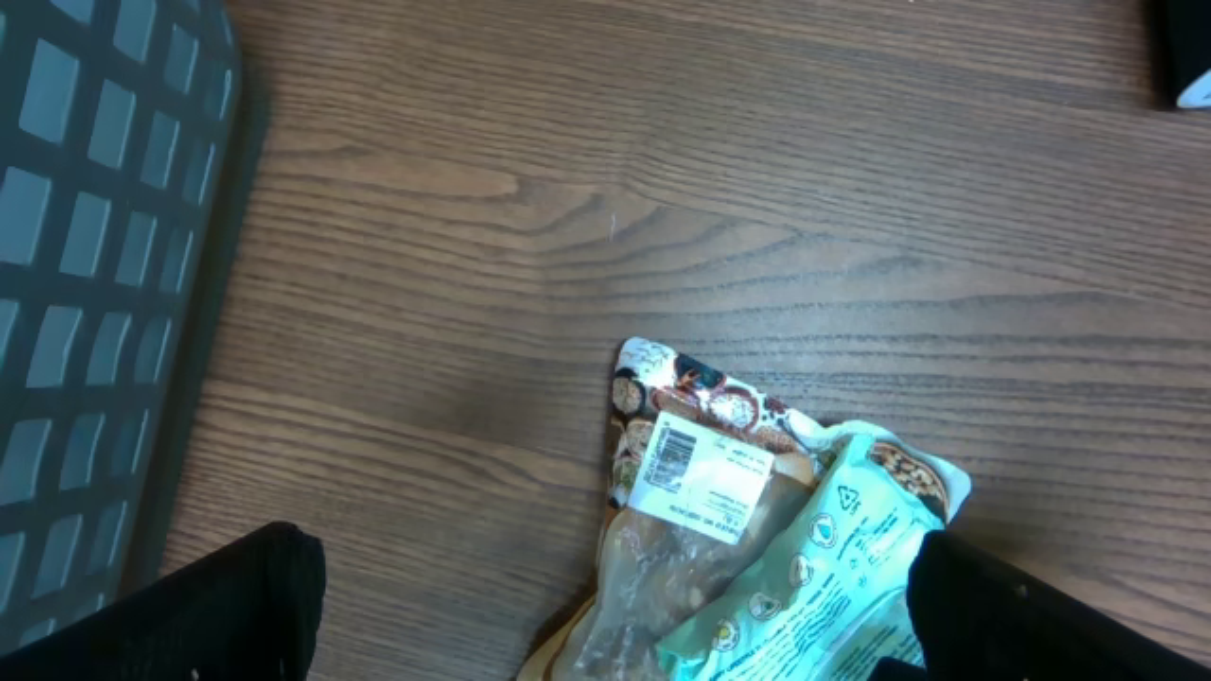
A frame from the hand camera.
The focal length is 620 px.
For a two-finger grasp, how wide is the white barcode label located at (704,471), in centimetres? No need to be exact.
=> 5 centimetres
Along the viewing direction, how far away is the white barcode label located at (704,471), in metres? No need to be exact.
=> 0.24 metres
